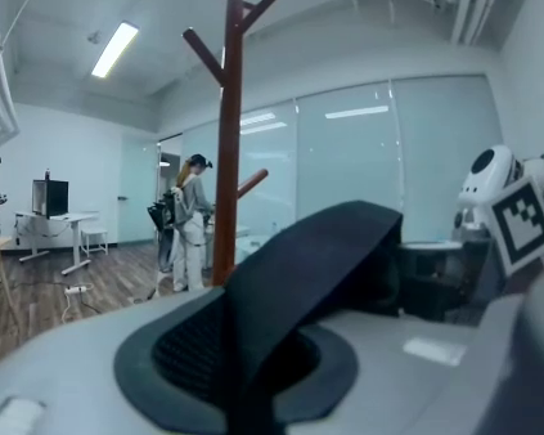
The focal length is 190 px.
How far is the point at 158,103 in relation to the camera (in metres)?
3.62

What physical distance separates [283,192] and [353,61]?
6.286 ft

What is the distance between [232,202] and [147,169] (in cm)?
440.7

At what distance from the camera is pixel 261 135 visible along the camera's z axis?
261.3cm

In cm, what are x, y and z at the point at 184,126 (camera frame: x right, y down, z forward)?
(-168.8, -181.6, 331.4)

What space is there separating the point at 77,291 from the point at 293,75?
3935mm

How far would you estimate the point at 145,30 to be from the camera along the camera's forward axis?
1.61 metres

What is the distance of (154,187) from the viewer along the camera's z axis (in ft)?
12.59

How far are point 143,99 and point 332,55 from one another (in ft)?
12.99

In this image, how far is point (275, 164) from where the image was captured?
254.1 centimetres

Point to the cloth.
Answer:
[295, 296]

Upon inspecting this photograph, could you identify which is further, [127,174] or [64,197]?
[127,174]

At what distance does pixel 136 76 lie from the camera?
2.58m

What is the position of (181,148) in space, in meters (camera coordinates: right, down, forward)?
(-1.757, -1.375, 3.401)

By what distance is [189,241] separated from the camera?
1963mm

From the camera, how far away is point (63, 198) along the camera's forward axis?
5.729 ft

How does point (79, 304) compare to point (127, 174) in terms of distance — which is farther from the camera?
point (127, 174)

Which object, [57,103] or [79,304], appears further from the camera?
[57,103]
